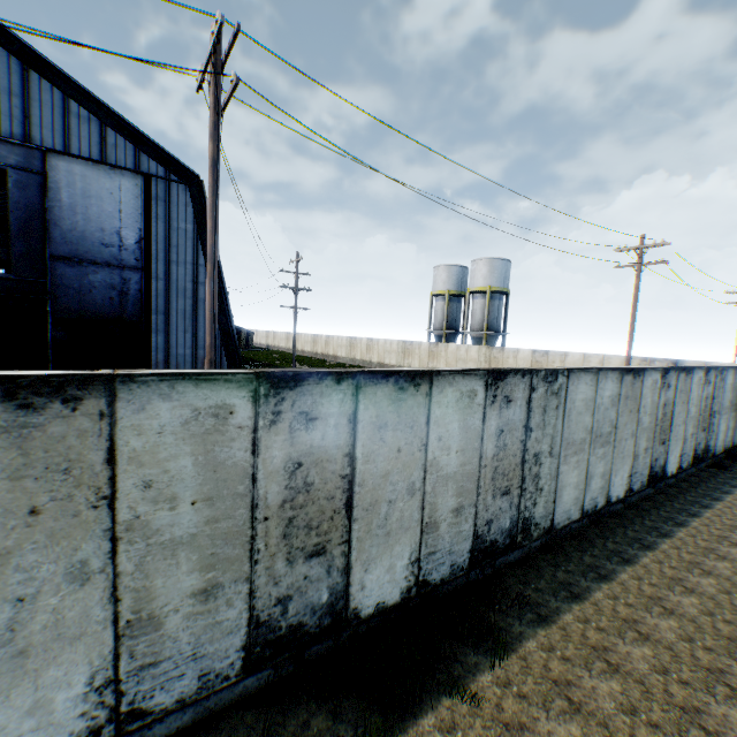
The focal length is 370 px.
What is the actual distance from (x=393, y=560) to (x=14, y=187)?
2047cm

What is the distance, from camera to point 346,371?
438 cm

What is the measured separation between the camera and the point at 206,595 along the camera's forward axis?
3.74 metres

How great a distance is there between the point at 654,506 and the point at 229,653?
441 inches

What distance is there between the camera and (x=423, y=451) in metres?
5.25

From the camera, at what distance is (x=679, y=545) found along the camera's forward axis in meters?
8.12

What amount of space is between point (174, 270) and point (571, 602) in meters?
20.3

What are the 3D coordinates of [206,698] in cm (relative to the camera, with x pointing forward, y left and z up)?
(386, 169, -346)

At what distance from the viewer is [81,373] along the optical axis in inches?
117

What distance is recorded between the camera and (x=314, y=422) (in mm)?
4223

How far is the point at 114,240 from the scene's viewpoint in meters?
17.2

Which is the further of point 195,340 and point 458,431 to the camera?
point 195,340

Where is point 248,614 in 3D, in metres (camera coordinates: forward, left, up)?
(4.02, 1.31, -2.68)

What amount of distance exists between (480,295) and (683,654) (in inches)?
1430

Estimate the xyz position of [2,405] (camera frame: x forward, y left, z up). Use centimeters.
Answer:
(274, 272, -28)

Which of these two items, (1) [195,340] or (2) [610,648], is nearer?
(2) [610,648]

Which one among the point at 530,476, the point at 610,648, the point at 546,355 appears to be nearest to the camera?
the point at 610,648

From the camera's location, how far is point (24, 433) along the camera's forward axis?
2.83 metres

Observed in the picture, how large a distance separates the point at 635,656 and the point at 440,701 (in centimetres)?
296

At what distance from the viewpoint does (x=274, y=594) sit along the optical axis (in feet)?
13.7

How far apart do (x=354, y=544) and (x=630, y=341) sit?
65.7ft

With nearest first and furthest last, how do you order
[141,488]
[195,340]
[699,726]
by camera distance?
[141,488] → [699,726] → [195,340]

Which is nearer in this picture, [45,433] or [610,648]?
[45,433]
